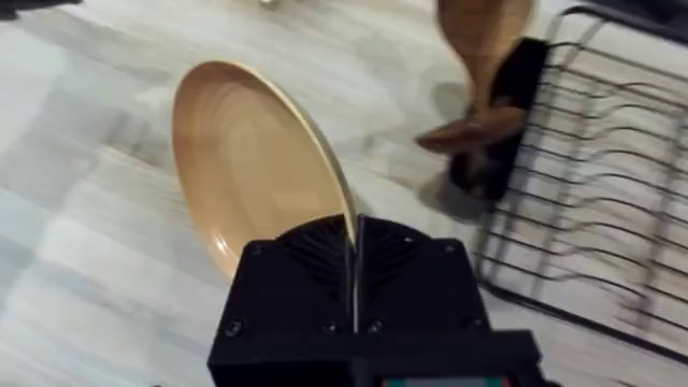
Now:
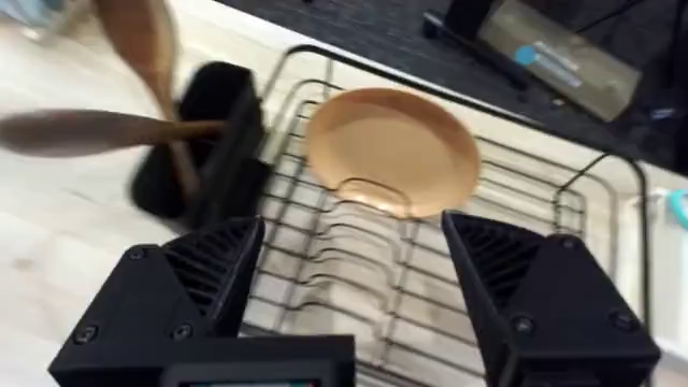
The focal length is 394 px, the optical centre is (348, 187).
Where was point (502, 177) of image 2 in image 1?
out of view
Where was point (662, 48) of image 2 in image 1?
out of view
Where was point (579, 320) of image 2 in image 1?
on the gripper
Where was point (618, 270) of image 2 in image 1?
out of view
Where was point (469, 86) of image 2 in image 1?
hidden
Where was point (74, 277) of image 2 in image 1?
hidden
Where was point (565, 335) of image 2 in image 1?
on the gripper
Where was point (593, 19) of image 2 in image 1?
out of view
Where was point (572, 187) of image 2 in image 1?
out of view
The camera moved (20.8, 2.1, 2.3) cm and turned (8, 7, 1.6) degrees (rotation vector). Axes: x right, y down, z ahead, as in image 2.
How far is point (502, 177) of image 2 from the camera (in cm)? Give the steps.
Same point in image 1: out of view, so can't triangulate
Depth by eye ~ 49.5 cm
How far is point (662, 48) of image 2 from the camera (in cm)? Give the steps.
Same point in image 1: out of view, so can't triangulate
Depth by eye ~ 184.5 cm
